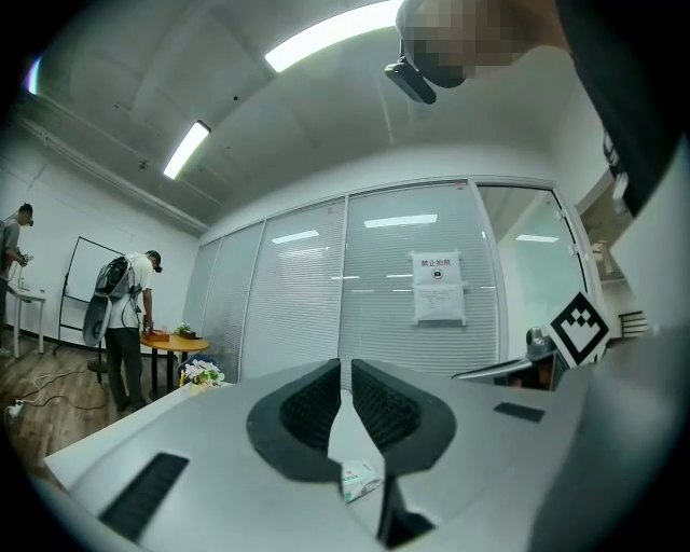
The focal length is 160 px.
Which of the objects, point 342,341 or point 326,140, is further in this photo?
point 326,140

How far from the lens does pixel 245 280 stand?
1.79m

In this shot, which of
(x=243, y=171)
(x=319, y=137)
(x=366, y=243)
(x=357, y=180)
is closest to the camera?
(x=366, y=243)

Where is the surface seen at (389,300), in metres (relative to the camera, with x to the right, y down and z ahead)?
(0.313, 0.164, 1.097)

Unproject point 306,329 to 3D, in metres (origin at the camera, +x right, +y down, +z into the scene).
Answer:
(-0.312, 0.436, 1.291)

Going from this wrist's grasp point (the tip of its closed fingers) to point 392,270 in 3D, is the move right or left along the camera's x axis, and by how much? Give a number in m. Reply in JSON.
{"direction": "right", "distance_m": 0.341}

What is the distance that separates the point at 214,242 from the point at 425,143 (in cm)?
361.7

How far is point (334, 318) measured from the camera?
1219mm

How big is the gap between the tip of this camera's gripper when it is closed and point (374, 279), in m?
1.09

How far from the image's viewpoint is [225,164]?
90.83 inches

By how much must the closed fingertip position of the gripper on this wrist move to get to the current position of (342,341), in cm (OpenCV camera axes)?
(-2.4, 42.3, 104.1)

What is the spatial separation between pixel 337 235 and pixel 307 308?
27.05 inches

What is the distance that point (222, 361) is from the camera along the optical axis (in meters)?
1.65

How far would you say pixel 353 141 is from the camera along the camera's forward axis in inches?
69.06

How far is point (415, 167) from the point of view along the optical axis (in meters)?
1.30

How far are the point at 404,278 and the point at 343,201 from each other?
95.7 cm

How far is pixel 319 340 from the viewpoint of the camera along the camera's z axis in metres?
1.22

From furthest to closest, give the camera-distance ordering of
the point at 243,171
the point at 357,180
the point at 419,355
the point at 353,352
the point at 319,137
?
1. the point at 243,171
2. the point at 319,137
3. the point at 357,180
4. the point at 353,352
5. the point at 419,355

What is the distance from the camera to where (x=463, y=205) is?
1.05 m

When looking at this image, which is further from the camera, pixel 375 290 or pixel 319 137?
pixel 319 137

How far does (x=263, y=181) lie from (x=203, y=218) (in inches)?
81.34

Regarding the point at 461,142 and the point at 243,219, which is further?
the point at 243,219

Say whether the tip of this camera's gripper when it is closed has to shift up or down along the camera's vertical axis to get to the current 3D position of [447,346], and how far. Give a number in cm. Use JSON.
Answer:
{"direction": "down", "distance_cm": 38.8}

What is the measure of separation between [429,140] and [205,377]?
2.65 m

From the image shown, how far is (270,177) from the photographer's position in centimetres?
228.9

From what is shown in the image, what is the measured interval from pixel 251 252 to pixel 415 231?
1.86 m

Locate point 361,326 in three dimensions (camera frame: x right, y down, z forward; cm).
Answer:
(12.2, 35.3, 112.6)
